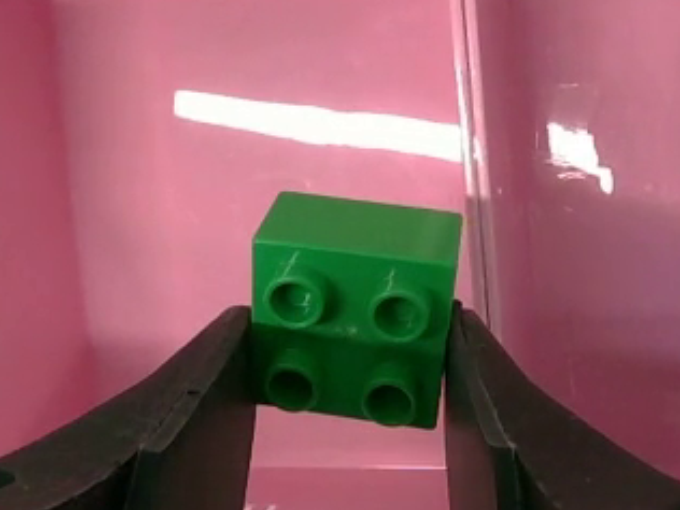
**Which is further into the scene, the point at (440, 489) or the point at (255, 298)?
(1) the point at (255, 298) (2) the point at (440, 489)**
2

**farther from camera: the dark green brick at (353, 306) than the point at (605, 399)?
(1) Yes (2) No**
2

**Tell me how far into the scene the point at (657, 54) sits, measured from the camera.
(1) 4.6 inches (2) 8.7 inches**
2

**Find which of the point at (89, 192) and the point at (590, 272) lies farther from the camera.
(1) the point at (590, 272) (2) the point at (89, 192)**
2

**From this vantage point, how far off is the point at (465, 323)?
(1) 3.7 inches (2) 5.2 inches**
2

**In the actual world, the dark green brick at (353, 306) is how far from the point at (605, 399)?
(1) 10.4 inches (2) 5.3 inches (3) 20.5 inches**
2

